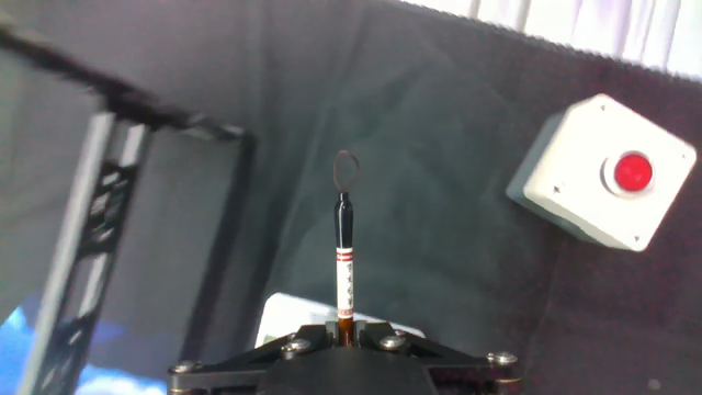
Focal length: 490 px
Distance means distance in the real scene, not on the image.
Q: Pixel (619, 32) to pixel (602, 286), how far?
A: 20.5 cm
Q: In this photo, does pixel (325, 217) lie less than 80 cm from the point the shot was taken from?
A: Yes
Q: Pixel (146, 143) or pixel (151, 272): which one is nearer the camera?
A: Pixel (146, 143)
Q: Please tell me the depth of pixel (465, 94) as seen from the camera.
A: 40.0 cm
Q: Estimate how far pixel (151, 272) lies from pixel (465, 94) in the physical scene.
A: 28.9 cm
